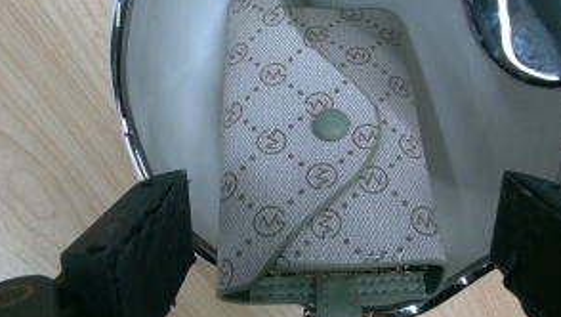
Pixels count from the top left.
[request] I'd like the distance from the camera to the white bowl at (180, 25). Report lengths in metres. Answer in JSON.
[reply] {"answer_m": 0.141}
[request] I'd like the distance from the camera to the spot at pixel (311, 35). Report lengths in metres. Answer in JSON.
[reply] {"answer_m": 0.144}
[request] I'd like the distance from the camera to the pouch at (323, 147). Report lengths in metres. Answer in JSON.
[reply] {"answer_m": 0.115}
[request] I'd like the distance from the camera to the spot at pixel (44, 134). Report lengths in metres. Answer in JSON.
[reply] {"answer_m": 0.178}
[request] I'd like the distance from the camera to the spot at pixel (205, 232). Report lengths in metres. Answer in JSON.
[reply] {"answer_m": 0.105}
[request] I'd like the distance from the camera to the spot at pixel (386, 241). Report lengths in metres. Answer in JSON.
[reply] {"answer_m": 0.106}
